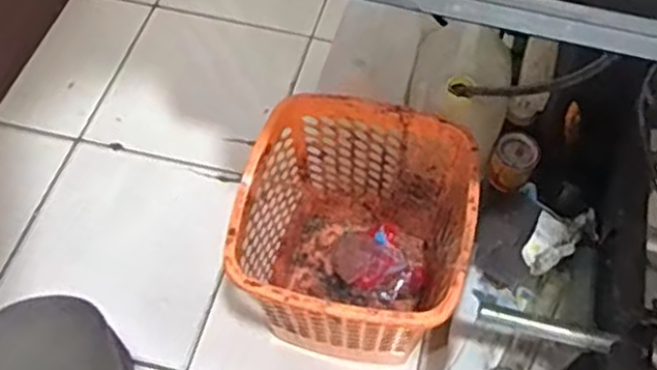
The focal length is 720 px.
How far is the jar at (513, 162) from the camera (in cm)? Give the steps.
Endpoints: (526, 134), (498, 191)
True span: about 8.4 cm
Span in the image = sqrt((526 - 498)^2 + (191 - 134)^2) = 64 px
Depth = focal length * true span / span in the image = 720 * 8.4 / 64 = 94.5 cm
